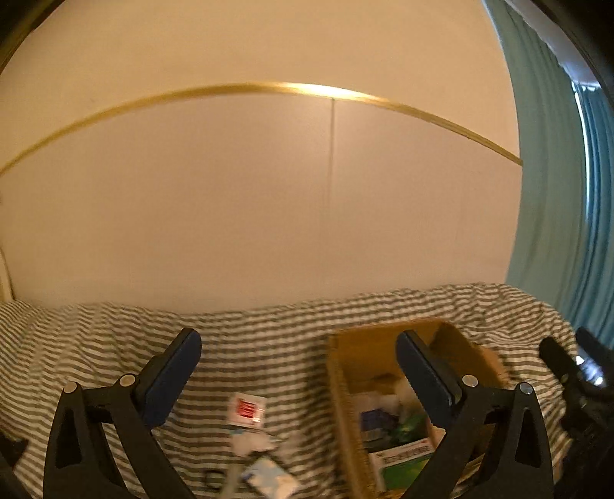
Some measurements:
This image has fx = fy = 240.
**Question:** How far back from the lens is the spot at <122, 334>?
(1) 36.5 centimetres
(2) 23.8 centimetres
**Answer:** 1

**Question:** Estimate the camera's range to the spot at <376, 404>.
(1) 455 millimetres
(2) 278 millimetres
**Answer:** 2

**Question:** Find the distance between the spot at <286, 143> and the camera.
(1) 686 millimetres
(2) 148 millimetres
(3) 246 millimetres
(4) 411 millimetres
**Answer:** 4

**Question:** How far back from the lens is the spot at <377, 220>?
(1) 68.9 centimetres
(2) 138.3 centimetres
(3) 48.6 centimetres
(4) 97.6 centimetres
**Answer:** 3

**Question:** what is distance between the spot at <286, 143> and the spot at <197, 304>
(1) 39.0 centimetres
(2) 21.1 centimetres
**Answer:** 1

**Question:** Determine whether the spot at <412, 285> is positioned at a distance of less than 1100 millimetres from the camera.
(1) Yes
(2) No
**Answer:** 1

